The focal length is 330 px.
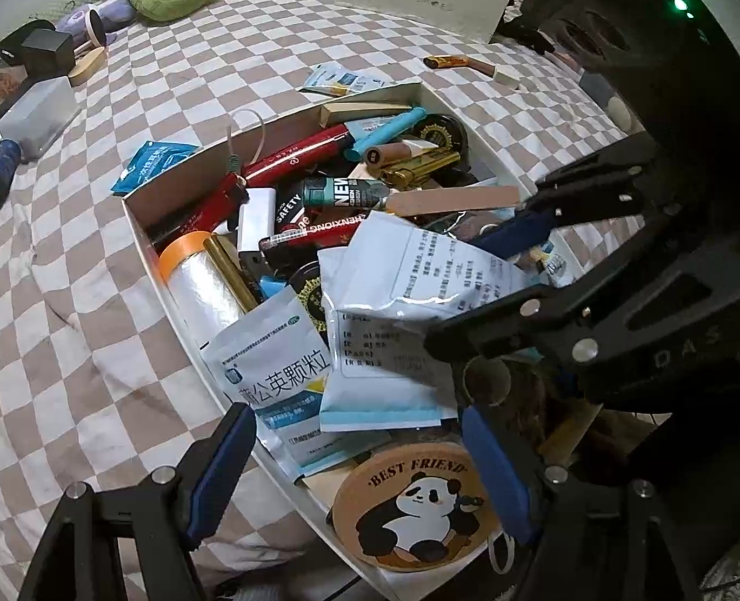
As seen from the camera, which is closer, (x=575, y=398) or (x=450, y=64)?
(x=575, y=398)

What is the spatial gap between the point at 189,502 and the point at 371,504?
0.117m

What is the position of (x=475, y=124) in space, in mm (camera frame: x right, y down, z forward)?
(123, -204, 331)

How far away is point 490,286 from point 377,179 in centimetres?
12.2

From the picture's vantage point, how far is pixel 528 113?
37.6 cm

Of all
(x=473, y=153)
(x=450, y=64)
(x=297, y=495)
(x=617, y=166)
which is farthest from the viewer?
(x=450, y=64)

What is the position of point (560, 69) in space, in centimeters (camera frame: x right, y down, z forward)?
(41.4, -50.4, 49.9)

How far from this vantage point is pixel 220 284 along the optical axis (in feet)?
0.556

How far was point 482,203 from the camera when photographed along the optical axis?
0.197 m

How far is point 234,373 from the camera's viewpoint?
161mm

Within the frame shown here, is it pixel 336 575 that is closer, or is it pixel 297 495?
pixel 297 495

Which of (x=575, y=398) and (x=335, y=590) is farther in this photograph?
(x=335, y=590)

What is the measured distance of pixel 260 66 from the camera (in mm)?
318

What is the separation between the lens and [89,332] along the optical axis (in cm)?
17.1

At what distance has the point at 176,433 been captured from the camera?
0.166m

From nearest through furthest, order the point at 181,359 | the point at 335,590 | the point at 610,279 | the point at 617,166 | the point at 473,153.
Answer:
the point at 610,279
the point at 617,166
the point at 181,359
the point at 473,153
the point at 335,590

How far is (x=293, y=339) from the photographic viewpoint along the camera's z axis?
0.155 m

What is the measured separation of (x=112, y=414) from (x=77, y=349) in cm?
5.8

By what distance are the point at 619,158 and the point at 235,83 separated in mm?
375

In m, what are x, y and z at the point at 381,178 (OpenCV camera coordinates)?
(0.008, -0.083, 0.215)

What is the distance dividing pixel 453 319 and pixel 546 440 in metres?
0.150

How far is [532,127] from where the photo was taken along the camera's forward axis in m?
0.361

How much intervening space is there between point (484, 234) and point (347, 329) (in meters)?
0.083
